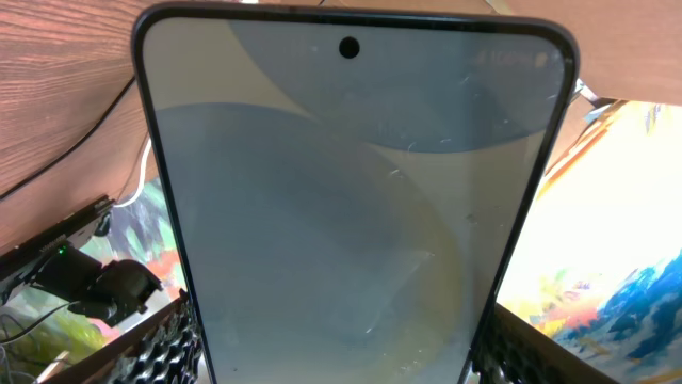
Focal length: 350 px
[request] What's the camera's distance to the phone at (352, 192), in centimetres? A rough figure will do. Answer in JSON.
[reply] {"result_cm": 8}
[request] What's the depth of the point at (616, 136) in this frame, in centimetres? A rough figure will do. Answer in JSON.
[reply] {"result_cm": 88}
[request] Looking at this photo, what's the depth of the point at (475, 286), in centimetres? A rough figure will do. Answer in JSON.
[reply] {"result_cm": 8}
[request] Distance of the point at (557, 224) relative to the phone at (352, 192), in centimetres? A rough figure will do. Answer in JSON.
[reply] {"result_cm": 112}
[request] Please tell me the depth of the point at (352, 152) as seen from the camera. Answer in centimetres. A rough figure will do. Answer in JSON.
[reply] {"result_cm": 7}
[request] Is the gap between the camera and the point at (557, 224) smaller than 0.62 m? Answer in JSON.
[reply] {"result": false}
